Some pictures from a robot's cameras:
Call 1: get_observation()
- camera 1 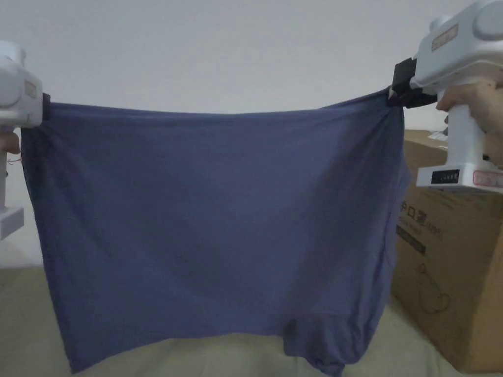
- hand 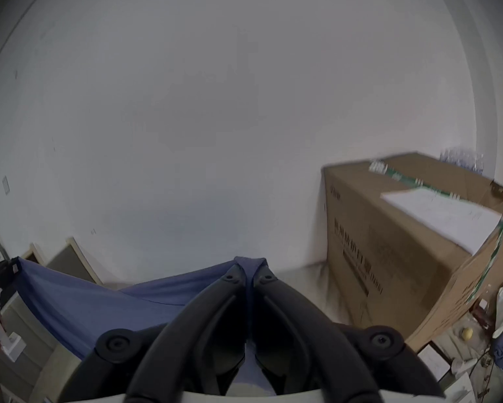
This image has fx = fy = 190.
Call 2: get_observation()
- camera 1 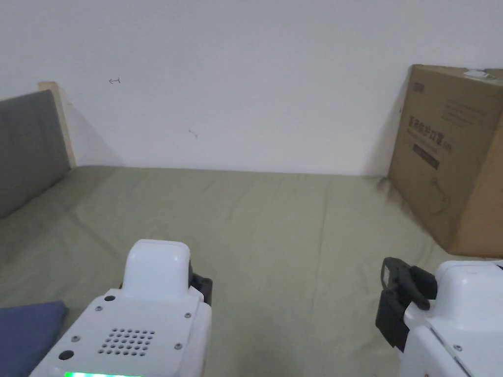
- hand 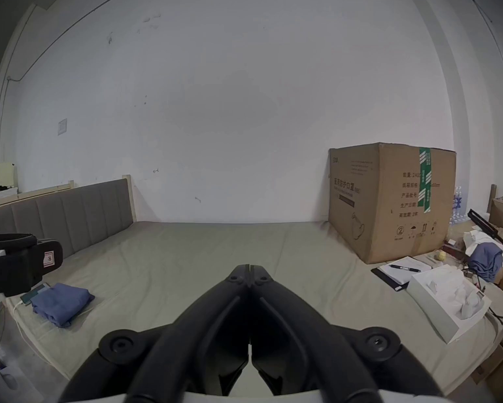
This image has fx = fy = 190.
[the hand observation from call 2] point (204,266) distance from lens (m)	0.734
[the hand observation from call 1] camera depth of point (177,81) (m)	0.558
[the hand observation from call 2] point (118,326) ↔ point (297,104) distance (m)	1.416
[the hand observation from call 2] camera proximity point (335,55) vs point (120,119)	point (335,55)
